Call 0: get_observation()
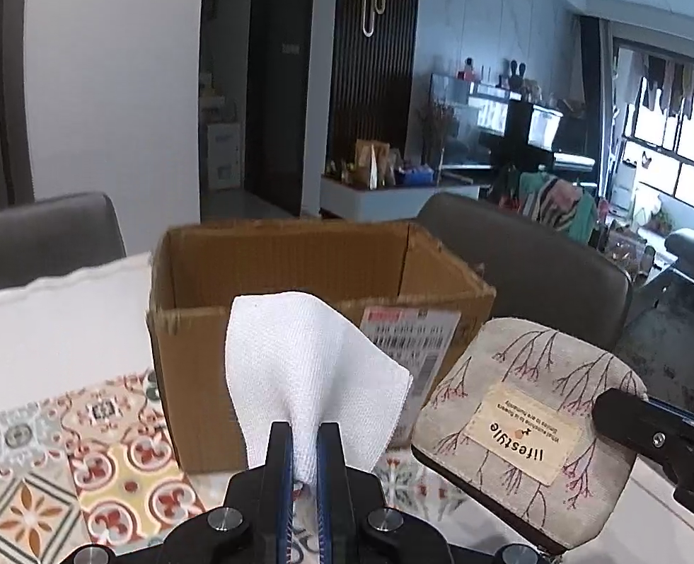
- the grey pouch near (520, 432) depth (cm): 16.0
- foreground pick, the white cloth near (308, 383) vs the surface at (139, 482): white cloth near (308, 383)
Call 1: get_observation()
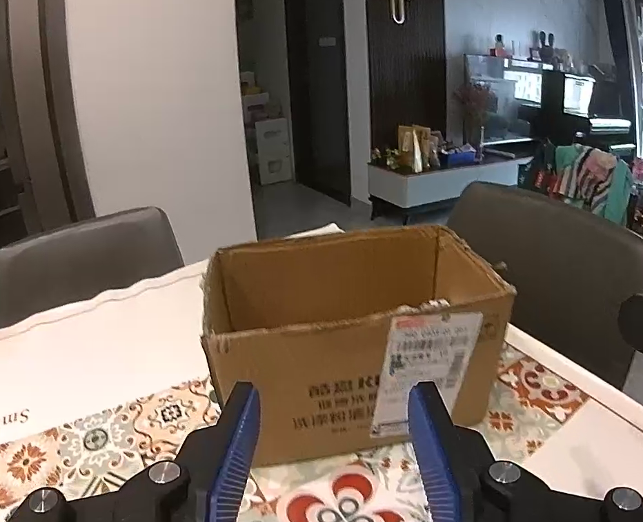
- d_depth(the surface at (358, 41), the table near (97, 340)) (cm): 192.6
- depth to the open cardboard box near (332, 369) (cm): 29.4
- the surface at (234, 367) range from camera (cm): 27.9
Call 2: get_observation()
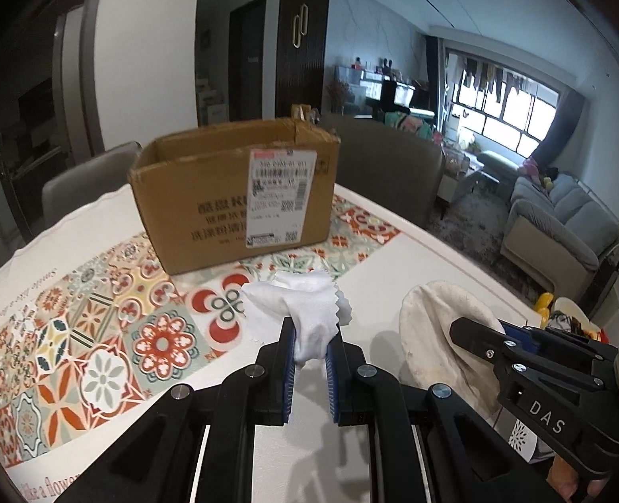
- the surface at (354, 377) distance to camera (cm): 7.5
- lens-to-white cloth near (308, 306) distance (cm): 12.4
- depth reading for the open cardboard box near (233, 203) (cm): 25.2
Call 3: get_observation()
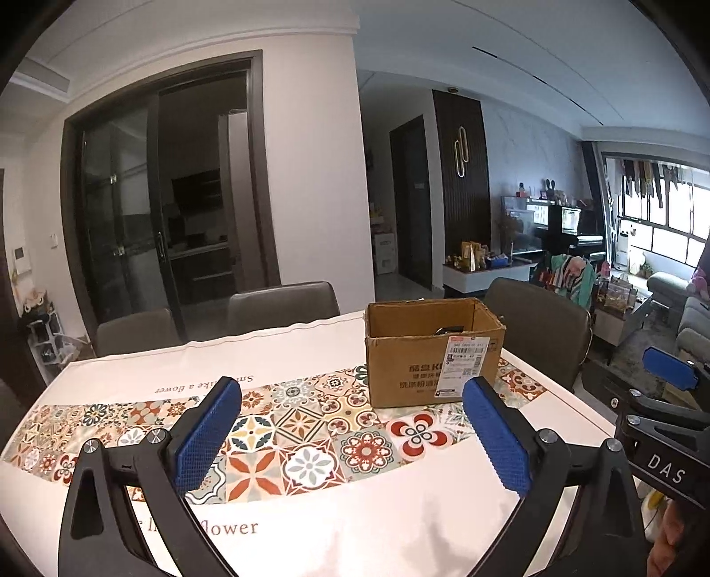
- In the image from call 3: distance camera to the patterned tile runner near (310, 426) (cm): 43.4
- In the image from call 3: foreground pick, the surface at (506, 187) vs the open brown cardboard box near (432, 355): open brown cardboard box near (432, 355)
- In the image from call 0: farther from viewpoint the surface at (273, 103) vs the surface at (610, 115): surface at (610, 115)
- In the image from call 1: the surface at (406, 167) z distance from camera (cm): 248.7
